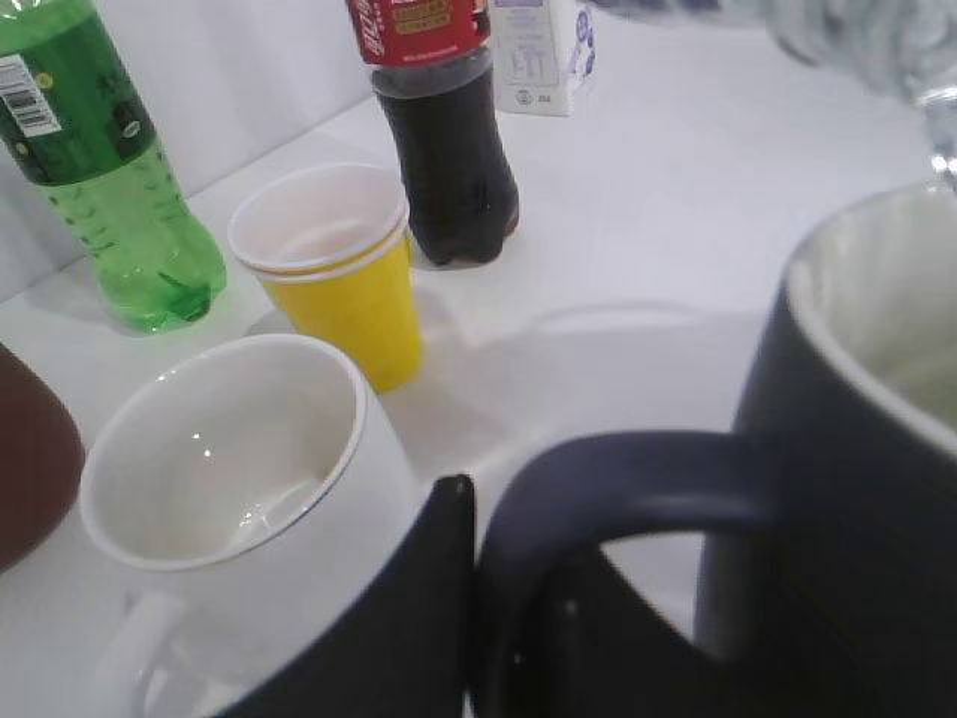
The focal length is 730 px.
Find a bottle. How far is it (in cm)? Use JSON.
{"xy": [78, 130], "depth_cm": 31.2}
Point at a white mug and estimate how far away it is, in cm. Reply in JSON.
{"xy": [250, 492], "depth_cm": 26.5}
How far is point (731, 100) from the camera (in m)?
0.466
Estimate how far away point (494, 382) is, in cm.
32.0
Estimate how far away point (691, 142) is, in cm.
43.9
